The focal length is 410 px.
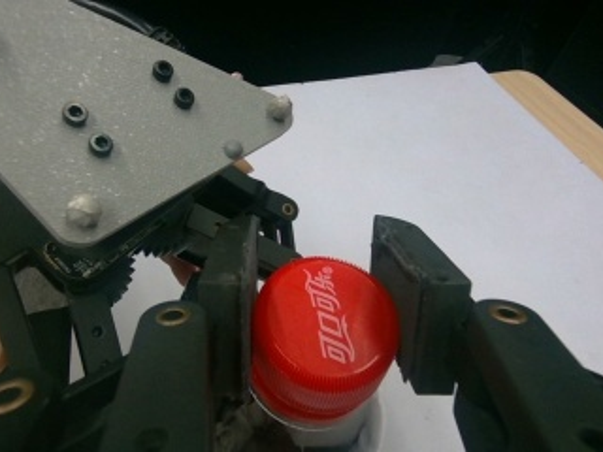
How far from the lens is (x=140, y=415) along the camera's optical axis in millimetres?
48

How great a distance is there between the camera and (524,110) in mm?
488

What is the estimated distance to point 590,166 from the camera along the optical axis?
45.6 centimetres

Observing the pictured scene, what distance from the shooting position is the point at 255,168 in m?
0.39

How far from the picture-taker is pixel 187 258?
14.9 centimetres

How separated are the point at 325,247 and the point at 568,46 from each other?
1.40 metres

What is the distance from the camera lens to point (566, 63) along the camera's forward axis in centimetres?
134.0

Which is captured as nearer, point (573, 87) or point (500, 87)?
point (500, 87)

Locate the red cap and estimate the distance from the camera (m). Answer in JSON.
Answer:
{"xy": [323, 339], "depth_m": 0.077}

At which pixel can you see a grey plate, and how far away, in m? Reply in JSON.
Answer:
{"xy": [81, 113], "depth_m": 0.075}

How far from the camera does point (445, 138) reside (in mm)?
443

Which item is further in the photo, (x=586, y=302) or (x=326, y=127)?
(x=326, y=127)

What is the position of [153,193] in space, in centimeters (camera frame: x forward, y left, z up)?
(8.0, 3.0, 0.7)

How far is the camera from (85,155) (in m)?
0.07

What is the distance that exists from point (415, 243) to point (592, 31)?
1552 mm

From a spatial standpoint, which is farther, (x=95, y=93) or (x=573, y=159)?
(x=573, y=159)

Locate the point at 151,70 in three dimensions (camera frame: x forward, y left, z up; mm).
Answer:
(85, 32, 33)

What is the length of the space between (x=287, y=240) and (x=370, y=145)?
0.28 metres

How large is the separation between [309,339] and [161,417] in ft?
0.11
